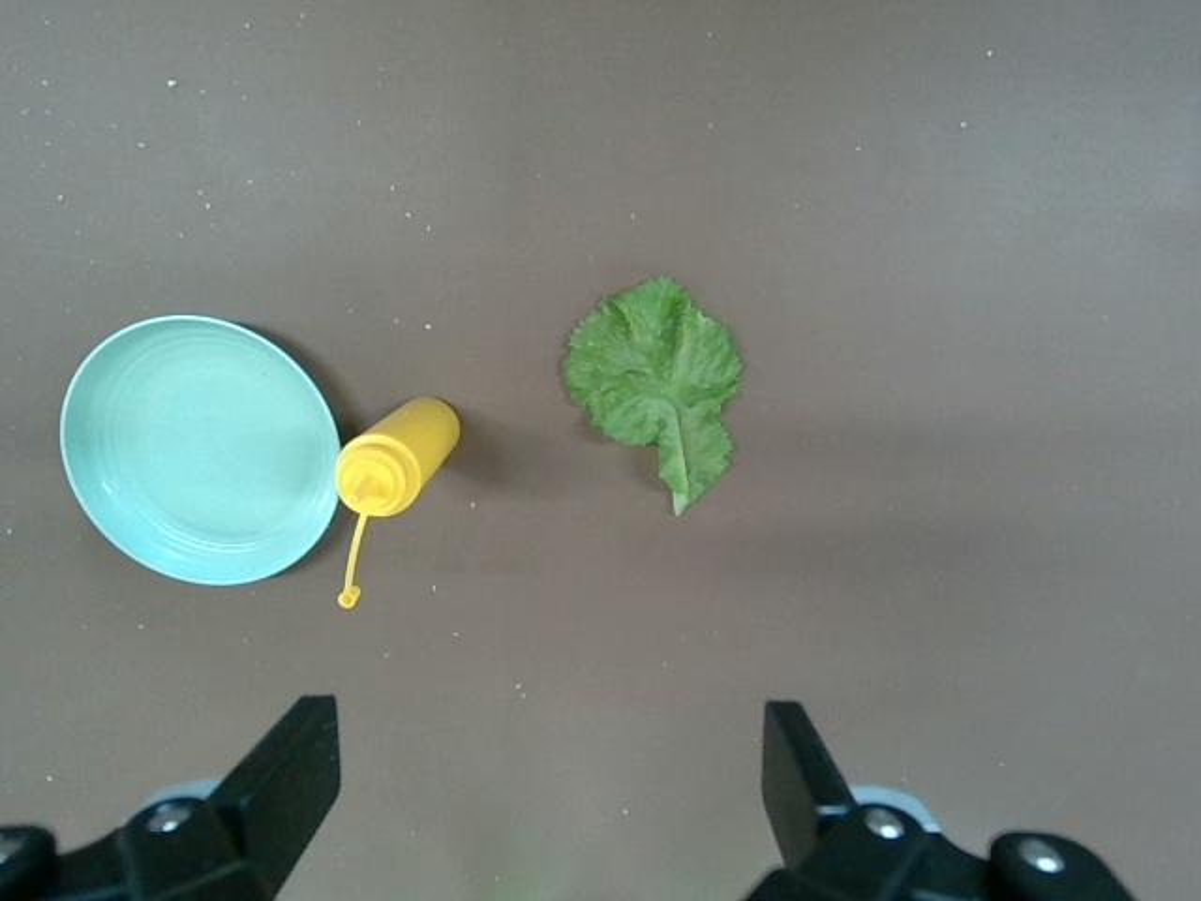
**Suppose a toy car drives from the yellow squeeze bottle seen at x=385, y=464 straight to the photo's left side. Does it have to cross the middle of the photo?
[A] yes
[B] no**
B

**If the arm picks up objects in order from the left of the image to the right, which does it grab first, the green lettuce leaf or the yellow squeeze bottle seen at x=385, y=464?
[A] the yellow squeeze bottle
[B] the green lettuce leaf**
A

